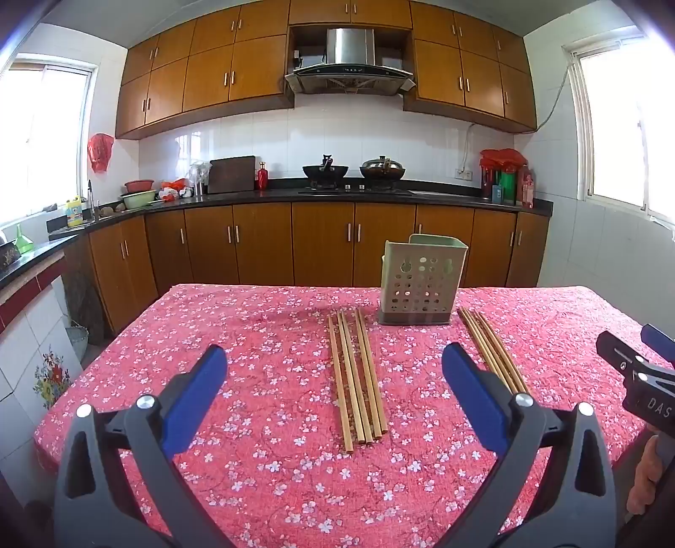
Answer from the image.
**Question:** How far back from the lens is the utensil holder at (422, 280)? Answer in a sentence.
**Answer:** The camera's distance to the utensil holder at (422, 280) comes out to 400 mm.

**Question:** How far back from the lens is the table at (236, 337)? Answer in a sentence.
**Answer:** The camera's distance to the table at (236, 337) comes out to 383 mm.

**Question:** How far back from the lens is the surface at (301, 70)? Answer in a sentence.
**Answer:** The camera's distance to the surface at (301, 70) comes out to 1302 mm.

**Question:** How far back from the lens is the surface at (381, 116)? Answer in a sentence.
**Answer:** The camera's distance to the surface at (381, 116) comes out to 1822 mm.

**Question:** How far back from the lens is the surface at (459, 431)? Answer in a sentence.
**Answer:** The camera's distance to the surface at (459, 431) comes out to 218 mm.

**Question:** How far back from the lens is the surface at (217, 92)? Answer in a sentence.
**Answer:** The camera's distance to the surface at (217, 92) comes out to 1402 mm.

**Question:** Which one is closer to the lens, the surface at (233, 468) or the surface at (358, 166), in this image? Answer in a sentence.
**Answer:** Between the surface at (233, 468) and the surface at (358, 166), the one closer to the camera is the surface at (233, 468).

